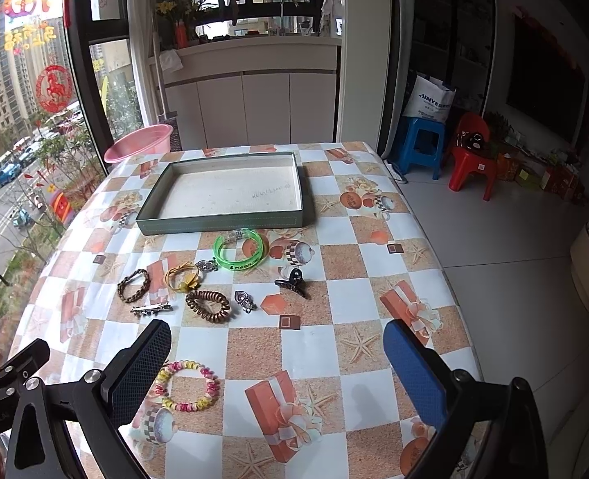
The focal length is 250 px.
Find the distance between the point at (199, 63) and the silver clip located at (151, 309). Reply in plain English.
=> It's about 1484 millimeters.
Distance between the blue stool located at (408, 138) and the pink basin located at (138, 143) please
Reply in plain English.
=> Best guess: 1684 millimeters.
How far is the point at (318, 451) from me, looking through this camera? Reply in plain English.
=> Estimated at 184 millimeters.
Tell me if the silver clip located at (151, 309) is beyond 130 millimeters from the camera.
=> yes
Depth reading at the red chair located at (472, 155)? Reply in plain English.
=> Somewhere near 1345 millimeters.
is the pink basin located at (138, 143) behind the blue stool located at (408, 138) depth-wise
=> no
